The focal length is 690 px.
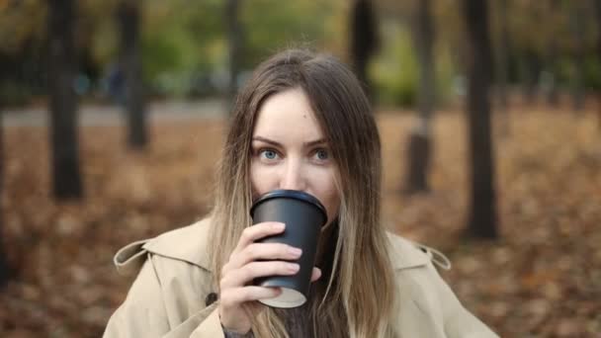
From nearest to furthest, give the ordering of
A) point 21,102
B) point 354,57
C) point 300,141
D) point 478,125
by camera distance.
point 300,141, point 478,125, point 354,57, point 21,102

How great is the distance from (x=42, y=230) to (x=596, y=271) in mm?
5736

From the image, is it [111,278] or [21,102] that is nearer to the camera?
[111,278]

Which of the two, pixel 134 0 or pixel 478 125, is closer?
pixel 478 125

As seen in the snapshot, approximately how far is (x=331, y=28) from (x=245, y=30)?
380 centimetres

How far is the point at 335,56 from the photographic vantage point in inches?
83.8

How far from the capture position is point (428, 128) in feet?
36.2

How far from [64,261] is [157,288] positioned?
17.1ft

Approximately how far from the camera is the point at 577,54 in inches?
802

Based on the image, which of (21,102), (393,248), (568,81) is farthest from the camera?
(568,81)

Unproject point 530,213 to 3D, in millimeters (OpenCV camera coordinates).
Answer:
(2910, 570, 8719)

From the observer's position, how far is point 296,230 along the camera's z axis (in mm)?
1479

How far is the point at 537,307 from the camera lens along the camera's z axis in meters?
5.21

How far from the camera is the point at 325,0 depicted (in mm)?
13742

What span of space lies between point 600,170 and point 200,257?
10707 mm

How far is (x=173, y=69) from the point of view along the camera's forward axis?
37.3 metres

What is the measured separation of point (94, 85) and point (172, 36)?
8.13 meters

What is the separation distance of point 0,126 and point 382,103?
2382 cm

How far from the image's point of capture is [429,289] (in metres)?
2.15

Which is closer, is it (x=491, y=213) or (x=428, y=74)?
(x=491, y=213)

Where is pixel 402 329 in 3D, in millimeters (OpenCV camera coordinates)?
(305, 479, 2055)

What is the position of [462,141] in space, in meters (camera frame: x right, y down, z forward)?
(4.05, -0.68, 17.23)

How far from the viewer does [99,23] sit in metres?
17.8
